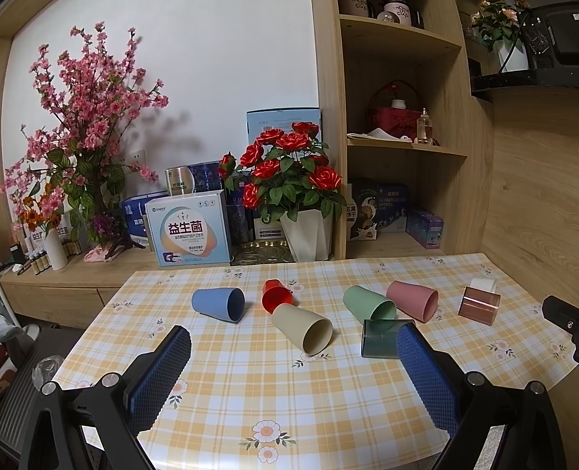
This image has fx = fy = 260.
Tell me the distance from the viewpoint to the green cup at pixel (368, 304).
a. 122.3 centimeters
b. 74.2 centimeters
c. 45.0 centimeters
c.
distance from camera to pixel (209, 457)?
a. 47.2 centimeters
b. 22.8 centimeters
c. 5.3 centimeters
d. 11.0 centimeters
b.
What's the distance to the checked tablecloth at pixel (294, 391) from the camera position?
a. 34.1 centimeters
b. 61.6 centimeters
a.
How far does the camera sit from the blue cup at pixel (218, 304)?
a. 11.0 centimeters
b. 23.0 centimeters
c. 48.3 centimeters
c.
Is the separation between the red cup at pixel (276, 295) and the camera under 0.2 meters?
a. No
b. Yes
a.
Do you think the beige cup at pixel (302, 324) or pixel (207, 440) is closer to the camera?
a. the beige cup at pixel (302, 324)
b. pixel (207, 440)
b.
